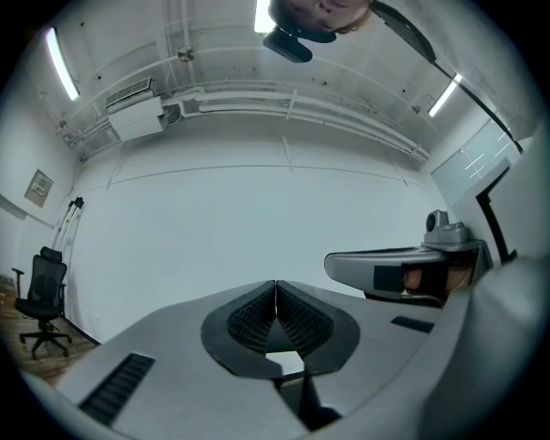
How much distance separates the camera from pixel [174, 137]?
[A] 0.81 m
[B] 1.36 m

[B] 1.36 m

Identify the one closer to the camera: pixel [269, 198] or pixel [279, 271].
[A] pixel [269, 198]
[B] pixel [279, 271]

[B] pixel [279, 271]

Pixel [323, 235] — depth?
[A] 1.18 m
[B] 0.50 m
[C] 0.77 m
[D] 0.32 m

[A] 1.18 m

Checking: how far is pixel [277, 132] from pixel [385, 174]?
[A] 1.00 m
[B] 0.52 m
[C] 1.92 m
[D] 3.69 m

[C] 1.92 m

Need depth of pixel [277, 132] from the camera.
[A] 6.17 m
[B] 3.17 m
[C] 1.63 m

[C] 1.63 m

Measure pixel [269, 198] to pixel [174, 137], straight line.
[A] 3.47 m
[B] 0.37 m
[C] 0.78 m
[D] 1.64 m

[D] 1.64 m

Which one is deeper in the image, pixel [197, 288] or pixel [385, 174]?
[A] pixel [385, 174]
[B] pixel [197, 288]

[A] pixel [385, 174]

